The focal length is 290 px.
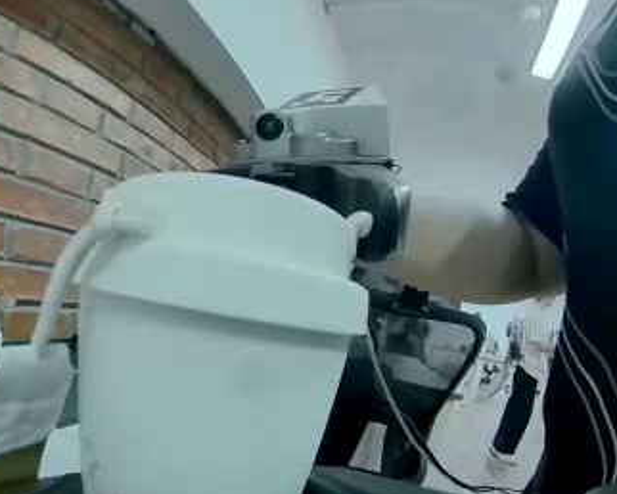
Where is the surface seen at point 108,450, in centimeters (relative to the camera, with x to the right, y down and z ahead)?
(-3.9, 4.1, 3.9)

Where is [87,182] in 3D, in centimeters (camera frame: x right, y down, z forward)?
(-33.0, -12.5, 37.8)

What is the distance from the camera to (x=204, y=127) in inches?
28.39

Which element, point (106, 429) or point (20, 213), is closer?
point (106, 429)

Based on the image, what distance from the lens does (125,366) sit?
4.1 cm

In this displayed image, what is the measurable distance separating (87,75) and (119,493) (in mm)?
571

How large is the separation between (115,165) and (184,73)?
0.331 m

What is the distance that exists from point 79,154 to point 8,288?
238 mm

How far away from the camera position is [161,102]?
0.560 metres

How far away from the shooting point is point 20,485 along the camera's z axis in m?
0.027

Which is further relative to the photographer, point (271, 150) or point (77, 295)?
point (77, 295)

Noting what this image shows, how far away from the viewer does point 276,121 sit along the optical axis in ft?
0.599

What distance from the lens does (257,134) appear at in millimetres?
181

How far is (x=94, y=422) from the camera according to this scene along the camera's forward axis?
4.1 cm

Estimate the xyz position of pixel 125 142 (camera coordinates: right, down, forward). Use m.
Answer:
(-0.306, -0.210, 0.463)

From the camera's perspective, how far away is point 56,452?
0.484 feet

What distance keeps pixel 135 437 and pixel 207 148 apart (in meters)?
0.791

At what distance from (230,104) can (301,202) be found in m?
0.793

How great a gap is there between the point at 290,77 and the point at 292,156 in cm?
90.0

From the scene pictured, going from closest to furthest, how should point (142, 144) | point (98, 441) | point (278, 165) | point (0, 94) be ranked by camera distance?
point (98, 441) < point (278, 165) < point (0, 94) < point (142, 144)

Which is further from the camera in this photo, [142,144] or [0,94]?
[142,144]

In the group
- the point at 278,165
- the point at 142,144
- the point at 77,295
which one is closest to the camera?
the point at 278,165

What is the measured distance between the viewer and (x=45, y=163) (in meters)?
0.305
